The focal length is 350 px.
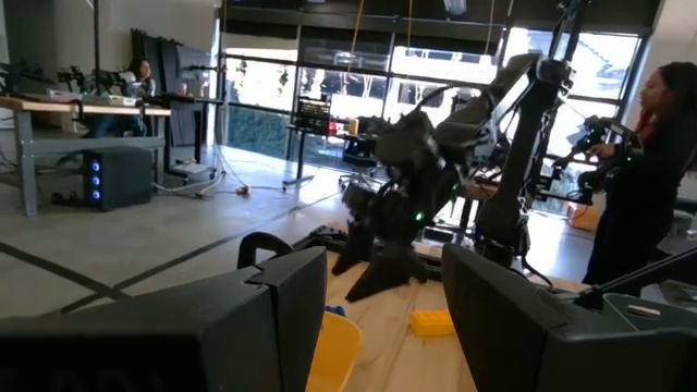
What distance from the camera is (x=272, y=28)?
4.722 metres

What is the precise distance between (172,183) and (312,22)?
2696 mm

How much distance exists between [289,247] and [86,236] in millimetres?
2439

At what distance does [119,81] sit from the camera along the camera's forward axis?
117.89 inches

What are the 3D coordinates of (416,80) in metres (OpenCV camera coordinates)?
(0.795, -1.466, 4.334)

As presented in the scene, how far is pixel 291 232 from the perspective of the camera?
2.973m

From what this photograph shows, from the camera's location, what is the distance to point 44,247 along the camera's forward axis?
217.6 centimetres

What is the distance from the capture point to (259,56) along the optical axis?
4.801 meters

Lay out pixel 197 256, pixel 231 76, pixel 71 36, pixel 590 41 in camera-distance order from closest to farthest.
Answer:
1. pixel 197 256
2. pixel 71 36
3. pixel 590 41
4. pixel 231 76

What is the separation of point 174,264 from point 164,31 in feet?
10.868

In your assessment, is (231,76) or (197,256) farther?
(231,76)

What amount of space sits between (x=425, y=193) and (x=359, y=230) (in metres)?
0.113

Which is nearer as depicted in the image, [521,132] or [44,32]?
[521,132]

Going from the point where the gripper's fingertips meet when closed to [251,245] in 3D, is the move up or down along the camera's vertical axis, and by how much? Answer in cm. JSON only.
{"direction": "down", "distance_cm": 6.6}

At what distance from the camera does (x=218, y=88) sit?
15.243 feet

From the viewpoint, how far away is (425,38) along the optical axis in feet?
14.012

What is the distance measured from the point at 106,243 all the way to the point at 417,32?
12.804 feet

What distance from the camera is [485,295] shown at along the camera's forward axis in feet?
0.255

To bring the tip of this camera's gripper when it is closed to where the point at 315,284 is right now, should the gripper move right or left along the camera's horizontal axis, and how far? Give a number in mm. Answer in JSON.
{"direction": "left", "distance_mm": 19}

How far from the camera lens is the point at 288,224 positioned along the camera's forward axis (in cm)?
312.8

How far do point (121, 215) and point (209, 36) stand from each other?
295.6cm

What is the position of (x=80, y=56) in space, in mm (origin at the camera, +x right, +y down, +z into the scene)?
(-2784, -1463, 3566)

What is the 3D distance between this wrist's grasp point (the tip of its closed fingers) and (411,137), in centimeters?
30.8

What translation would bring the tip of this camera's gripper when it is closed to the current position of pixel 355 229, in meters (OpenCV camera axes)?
(-0.005, 0.023, 0.385)

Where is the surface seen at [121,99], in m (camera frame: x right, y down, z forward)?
(-1.885, -0.813, 2.854)

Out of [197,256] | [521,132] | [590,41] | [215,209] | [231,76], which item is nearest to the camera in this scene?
[521,132]
